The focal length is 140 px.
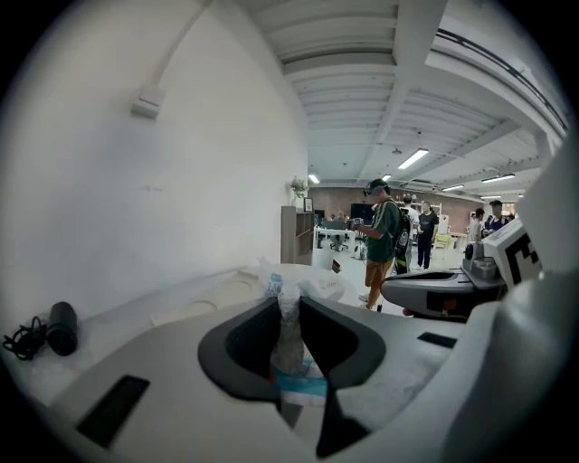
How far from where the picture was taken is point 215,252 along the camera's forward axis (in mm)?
553

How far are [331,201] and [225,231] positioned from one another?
5020 millimetres

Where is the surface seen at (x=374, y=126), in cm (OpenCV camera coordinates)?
(160.8, -199.1, 194.8)

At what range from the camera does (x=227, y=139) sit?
1.761ft

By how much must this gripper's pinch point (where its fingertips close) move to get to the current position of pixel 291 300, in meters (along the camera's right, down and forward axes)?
(-0.006, 0.002, -0.007)

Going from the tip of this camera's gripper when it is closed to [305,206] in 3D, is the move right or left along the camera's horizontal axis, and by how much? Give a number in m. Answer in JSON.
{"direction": "right", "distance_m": 0.226}

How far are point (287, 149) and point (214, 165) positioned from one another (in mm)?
934

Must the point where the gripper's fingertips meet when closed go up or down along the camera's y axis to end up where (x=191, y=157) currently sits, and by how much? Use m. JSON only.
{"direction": "up", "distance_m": 0.318}

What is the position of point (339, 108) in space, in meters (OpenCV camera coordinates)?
(0.814, -1.963, 1.674)

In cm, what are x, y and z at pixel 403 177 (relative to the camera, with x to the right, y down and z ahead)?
(471.3, -222.4, 445.7)

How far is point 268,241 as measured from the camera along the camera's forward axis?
1.012 metres

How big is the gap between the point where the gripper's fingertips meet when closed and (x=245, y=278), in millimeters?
264

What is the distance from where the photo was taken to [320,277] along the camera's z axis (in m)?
0.513

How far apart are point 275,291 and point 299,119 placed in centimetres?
209.9

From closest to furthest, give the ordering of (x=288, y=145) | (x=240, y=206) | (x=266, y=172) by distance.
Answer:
(x=240, y=206)
(x=266, y=172)
(x=288, y=145)

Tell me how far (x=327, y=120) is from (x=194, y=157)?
262.9 centimetres

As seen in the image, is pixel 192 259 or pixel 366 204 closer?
pixel 192 259

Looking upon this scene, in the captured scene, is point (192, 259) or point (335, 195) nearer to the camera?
point (192, 259)

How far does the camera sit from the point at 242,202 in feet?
2.298

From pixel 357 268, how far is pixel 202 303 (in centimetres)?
369.1

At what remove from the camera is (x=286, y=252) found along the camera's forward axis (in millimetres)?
1244

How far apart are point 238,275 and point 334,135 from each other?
3324 mm

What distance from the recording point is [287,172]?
1.259m

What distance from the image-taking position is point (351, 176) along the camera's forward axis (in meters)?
4.838

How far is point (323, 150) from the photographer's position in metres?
3.323

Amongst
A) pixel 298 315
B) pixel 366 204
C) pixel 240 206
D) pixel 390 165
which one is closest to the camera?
pixel 298 315

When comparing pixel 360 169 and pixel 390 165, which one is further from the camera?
pixel 360 169
